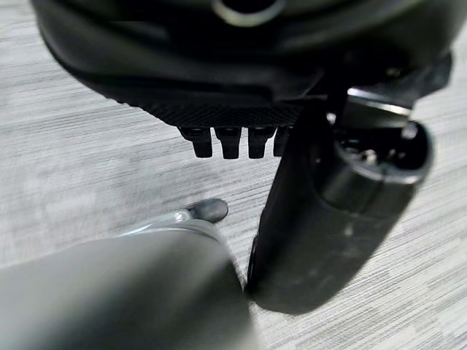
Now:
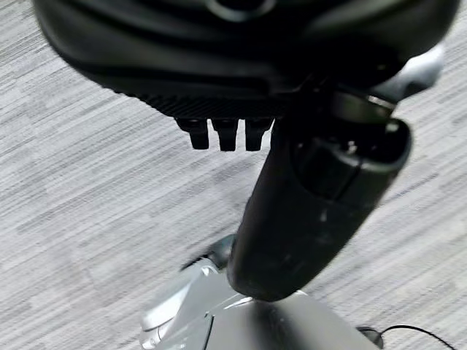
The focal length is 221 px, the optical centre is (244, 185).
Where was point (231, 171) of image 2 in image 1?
hidden
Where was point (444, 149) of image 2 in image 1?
hidden
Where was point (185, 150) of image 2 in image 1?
hidden
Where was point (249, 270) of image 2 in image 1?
on the gripper
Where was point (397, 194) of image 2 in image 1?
hidden
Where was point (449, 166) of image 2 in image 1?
hidden
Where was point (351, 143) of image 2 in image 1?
on the gripper
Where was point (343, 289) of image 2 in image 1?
hidden
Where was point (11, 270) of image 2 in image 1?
out of view
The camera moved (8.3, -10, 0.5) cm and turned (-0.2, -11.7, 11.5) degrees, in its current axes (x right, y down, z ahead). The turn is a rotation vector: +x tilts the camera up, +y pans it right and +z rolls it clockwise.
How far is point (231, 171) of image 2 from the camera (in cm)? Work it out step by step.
Same point in image 1: hidden, so can't triangulate
Depth ≈ 64.2 cm
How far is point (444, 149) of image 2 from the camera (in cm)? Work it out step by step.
Same point in image 1: hidden, so can't triangulate
Depth ≈ 68.2 cm
